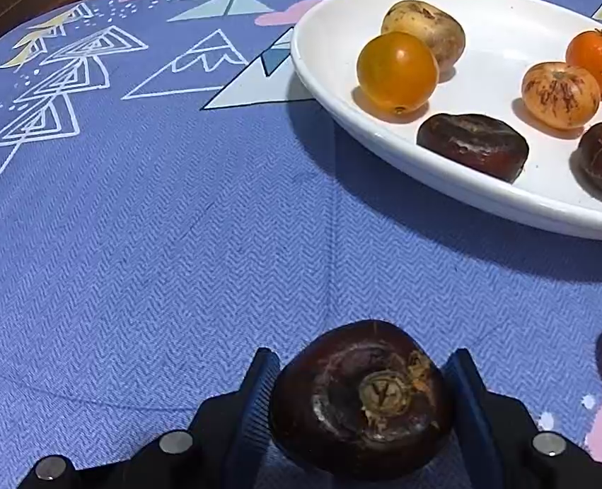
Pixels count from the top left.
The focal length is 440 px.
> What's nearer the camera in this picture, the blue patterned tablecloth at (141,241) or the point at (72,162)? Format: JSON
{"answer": "blue patterned tablecloth at (141,241)"}
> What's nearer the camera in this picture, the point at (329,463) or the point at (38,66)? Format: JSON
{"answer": "point at (329,463)"}
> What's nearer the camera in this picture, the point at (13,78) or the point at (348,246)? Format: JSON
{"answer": "point at (348,246)"}
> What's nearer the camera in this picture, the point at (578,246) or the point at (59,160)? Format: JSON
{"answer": "point at (578,246)"}
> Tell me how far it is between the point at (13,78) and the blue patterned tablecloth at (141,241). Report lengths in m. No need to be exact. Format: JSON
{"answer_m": 0.27}
